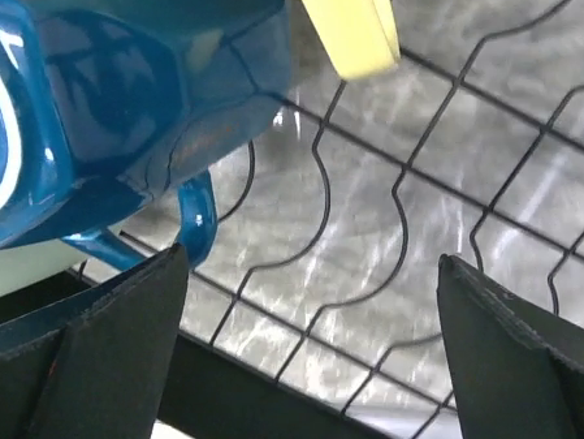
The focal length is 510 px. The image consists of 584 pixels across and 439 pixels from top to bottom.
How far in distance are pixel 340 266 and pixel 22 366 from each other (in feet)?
0.644

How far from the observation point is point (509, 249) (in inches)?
9.58

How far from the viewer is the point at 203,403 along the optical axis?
0.304 metres

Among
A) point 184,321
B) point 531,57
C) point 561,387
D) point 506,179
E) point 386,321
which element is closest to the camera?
point 561,387

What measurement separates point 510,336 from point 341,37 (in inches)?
2.92

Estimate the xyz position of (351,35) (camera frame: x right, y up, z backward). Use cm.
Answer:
(1.4, 4.2, -11.6)

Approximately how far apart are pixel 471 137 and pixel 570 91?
45 millimetres

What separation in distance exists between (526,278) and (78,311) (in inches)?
8.53

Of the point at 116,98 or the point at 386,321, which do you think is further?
the point at 386,321

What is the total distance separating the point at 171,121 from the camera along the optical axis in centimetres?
12.7

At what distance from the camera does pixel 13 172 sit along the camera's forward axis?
10.9cm

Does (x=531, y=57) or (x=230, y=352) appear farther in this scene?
(x=230, y=352)

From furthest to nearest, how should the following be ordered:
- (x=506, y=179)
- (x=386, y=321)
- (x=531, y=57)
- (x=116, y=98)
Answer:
(x=386, y=321)
(x=506, y=179)
(x=531, y=57)
(x=116, y=98)

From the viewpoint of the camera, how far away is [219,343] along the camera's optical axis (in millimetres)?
297

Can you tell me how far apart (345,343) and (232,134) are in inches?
6.41

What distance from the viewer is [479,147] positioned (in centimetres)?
22.5

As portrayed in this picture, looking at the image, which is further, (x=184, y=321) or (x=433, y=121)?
(x=184, y=321)

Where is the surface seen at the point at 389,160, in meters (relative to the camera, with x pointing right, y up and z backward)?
(0.046, 0.027, -0.234)

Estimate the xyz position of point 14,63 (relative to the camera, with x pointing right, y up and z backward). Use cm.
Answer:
(-5.3, 3.0, -10.0)

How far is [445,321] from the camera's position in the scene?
13.7 centimetres

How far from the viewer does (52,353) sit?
8.5 centimetres

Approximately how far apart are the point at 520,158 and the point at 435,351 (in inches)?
4.54

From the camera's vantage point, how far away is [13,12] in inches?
3.83
